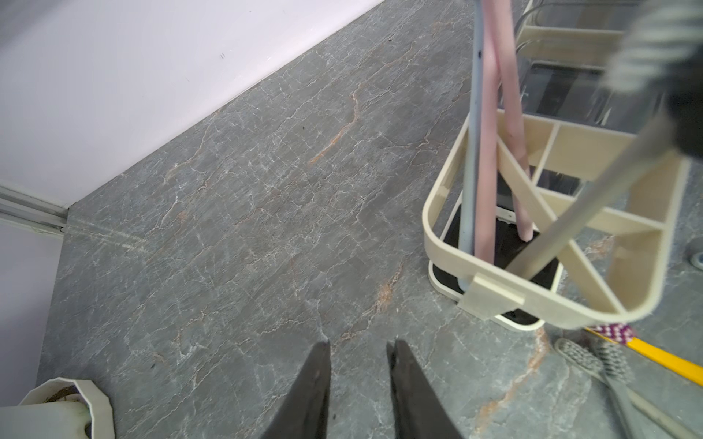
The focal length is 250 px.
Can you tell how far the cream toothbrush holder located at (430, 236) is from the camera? 10.7 centimeters.
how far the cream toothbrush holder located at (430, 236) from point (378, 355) 13.2 centimeters.
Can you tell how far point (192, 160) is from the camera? 36.2 centimeters.
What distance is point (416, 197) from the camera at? 23.8 centimeters.
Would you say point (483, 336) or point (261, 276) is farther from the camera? Point (261, 276).
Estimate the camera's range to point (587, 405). 15.3 centimeters.
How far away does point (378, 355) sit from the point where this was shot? 19.7 centimeters.
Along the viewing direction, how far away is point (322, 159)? 29.1 centimeters.
